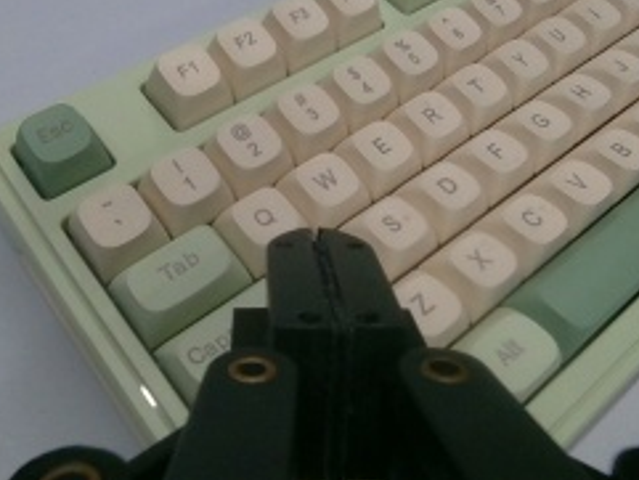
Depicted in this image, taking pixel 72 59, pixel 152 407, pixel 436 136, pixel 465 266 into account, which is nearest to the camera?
pixel 152 407

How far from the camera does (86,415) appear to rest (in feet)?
0.438

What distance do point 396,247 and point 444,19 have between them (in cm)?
8.0

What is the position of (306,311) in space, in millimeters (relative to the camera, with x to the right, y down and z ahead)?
(-2, 10, 79)

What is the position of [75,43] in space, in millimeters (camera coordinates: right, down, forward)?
(-90, -73, 204)

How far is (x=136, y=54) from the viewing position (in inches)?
8.06

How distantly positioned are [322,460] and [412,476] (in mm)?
13

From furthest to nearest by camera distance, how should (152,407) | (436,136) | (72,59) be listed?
(72,59)
(436,136)
(152,407)

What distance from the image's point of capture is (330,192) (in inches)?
5.53

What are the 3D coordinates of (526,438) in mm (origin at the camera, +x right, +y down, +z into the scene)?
(21, 20, 61)

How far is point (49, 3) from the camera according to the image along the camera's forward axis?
0.215m

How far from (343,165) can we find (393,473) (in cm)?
8.4

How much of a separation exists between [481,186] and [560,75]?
5.8 centimetres

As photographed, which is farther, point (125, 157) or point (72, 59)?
point (72, 59)

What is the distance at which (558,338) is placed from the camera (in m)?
0.131

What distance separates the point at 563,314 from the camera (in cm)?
13.3

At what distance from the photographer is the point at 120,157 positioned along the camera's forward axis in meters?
0.141

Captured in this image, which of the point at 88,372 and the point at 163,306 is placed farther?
the point at 88,372

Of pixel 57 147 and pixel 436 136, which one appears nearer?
pixel 57 147

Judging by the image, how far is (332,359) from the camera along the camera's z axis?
77 millimetres

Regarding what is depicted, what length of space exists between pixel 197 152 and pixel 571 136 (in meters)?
0.101

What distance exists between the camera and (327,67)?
0.167m

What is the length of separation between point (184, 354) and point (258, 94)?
0.078 m
